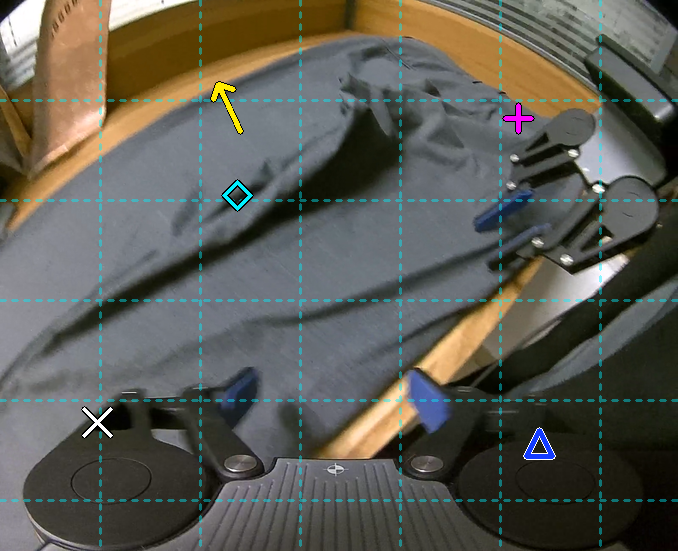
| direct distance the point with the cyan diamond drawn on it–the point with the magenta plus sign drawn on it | 37.5 cm |
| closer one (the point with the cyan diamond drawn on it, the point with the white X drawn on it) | the point with the white X drawn on it |
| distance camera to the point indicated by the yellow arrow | 33.5 cm |
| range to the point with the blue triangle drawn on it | 5.7 cm |
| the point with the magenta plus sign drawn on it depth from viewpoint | 33.8 cm |
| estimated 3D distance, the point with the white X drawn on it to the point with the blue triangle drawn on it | 11.9 cm |
